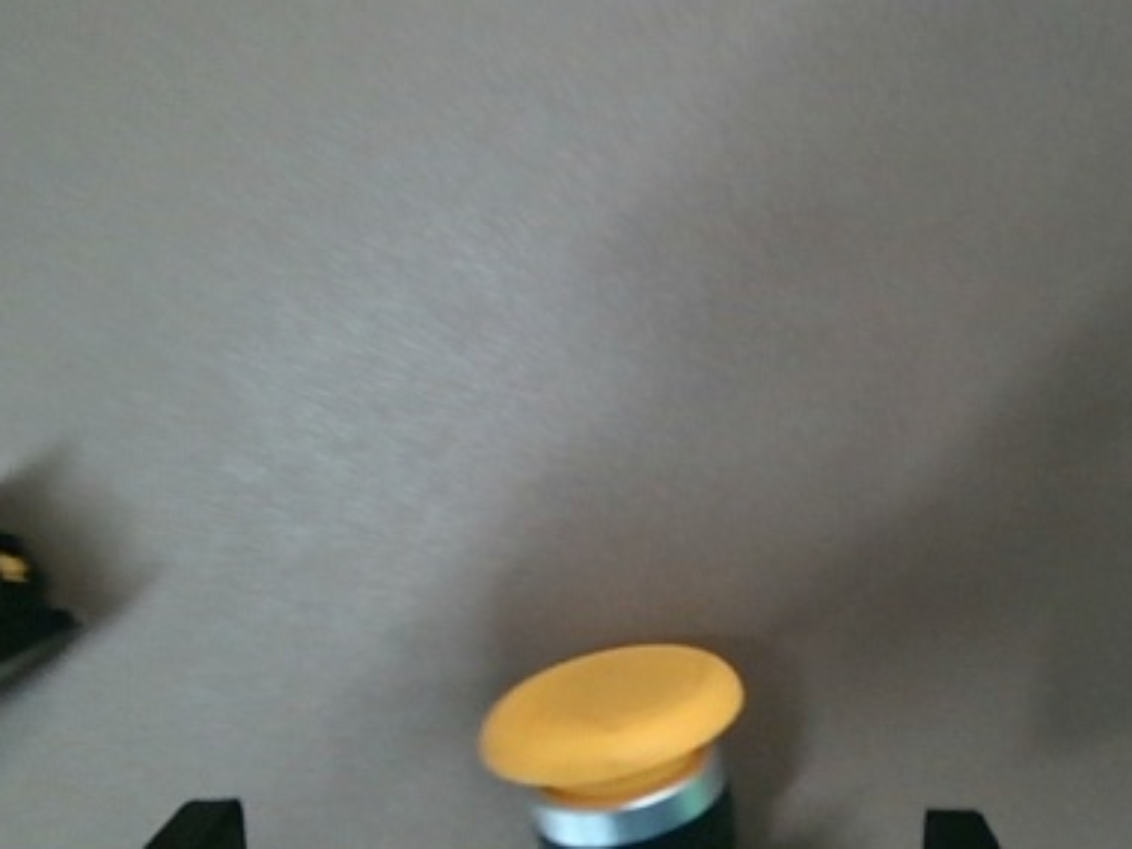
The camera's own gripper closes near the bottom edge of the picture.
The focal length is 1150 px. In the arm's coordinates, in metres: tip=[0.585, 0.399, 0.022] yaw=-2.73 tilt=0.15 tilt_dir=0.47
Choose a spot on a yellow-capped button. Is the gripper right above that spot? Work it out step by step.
Yellow-capped button: at (613, 728)
Spot straight below the gripper: (597, 838)
Offset right in the picture ≈ 0.003 m
Offset up in the picture ≈ 0.016 m
Picture right, in the arm's axes = (cos(yaw), sin(yaw)) = (cos(-2.73), sin(-2.73)) = (-0.916, -0.400)
Picture up, in the arm's axes = (-sin(yaw), cos(yaw)) = (0.400, -0.916)
Move = offset right × picture right + offset up × picture up = 0.003 × (-0.916, -0.400) + 0.016 × (0.400, -0.916) = (0.004, -0.016) m
Target = tip + move = (0.585, 0.399) + (0.004, -0.016) = (0.589, 0.383) m
Length of the move = √(0.004² + (-0.016)²) = 0.016 m
Lined up (within 0.02 m)? 0.016 < 0.02, so yes
